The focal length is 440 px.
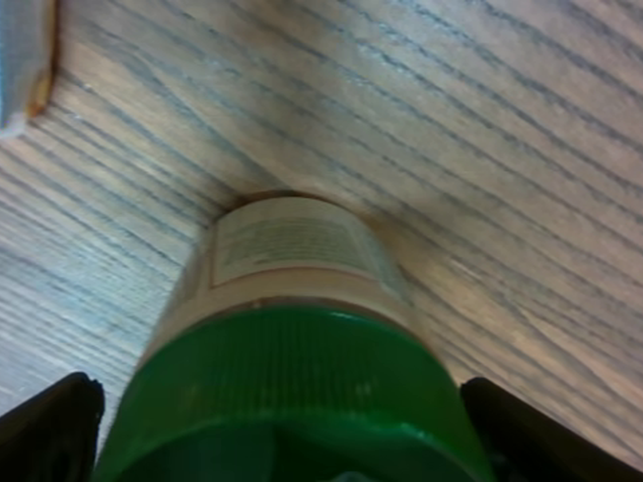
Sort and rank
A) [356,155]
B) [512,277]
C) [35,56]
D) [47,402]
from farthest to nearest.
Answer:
[512,277], [356,155], [35,56], [47,402]

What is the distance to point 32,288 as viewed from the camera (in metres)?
0.134

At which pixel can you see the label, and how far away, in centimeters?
(292, 244), 9.2 centimeters

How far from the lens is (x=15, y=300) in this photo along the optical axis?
13.5cm

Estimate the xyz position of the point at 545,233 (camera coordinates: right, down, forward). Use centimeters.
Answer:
(6.9, -0.2, 14.0)

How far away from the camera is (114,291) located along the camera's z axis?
0.136 m

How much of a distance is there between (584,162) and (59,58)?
0.489 ft

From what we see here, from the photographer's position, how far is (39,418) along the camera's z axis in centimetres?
6.8

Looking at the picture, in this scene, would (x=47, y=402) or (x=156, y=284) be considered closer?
(x=47, y=402)

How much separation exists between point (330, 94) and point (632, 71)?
0.082 meters

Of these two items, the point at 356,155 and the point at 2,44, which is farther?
the point at 356,155

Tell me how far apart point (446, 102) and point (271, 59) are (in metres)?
0.049

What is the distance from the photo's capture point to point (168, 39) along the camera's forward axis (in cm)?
10.9

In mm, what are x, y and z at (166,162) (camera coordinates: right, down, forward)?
(-44, -22, 121)

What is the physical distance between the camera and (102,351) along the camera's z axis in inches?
5.72

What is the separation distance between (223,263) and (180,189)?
0.047 m

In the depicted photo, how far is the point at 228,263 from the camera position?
0.287 ft

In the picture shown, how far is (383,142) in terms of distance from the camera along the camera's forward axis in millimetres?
124
